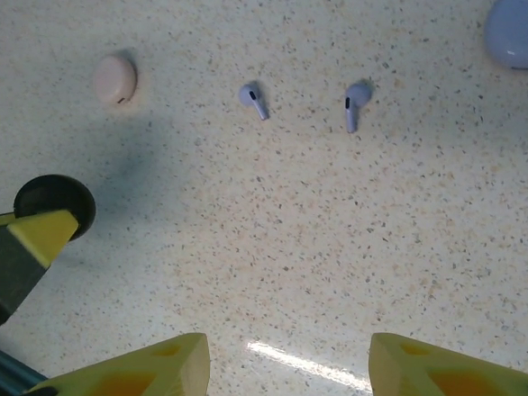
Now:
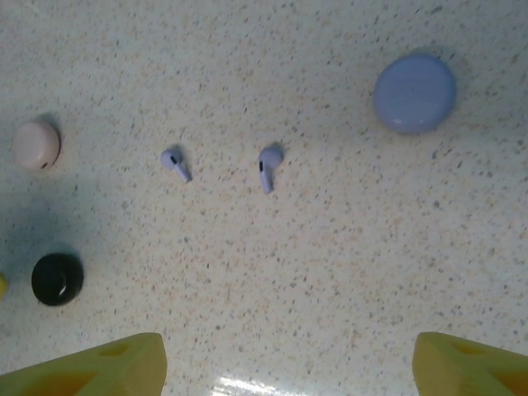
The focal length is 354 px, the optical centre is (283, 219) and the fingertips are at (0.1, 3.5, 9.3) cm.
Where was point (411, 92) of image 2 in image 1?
out of view
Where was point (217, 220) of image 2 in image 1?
[293, 159]
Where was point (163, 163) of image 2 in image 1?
[240, 100]
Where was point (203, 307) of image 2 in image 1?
[272, 247]
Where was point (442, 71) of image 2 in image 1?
out of view
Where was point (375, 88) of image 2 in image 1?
[487, 18]
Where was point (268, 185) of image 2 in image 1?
[351, 125]
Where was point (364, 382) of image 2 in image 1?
[439, 334]
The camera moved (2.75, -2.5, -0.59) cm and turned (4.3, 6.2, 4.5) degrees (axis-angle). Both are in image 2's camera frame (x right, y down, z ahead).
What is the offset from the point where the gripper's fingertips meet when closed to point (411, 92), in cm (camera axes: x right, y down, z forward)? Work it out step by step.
Match in image 1: out of view, so can't triangulate
Estimated depth ≈ 21.3 cm
Right of the camera = (x - centre x) * depth / focal length = (411 - 283) * 21.3 / 354 = 7.7 cm
Down from the camera = (y - centre y) * depth / focal length = (92 - 219) * 21.3 / 354 = -7.6 cm
Offset = (right, down, depth) - fingertips = (7.7, -7.6, 21.3) - (0.1, 3.5, 9.3) = (7.6, -11.1, 12.0) cm
Between the fingers? no
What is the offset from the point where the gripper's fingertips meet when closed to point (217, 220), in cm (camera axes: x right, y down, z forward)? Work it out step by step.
Match in image 1: (293, 159)
Lens distortion: small
Without the rotation = (293, 159) rotated by (-4.3, -6.2, -4.5) degrees = (251, 187)
Shift in x = 251 - 217 = 34 px
Pixels from centre = 251 - 283 = -32 px
Depth = (focal length * move right - pixels from centre * move ahead) / shift = (354 * 2.75 - (-32) * (-0.59)) / 34 = (973.5 - 18.88) / 34 = 954.62 / 34 = 28.1 cm
Right of the camera = (x - centre x) * depth / focal length = (217 - 283) * 28.1 / 354 = -5.2 cm
Down from the camera = (y - centre y) * depth / focal length = (220 - 219) * 28.1 / 354 = 0.1 cm
Offset = (right, down, depth) - fingertips = (-5.2, 0.1, 28.1) - (0.1, 3.5, 9.3) = (-5.3, -3.4, 18.8) cm
Between the fingers? no
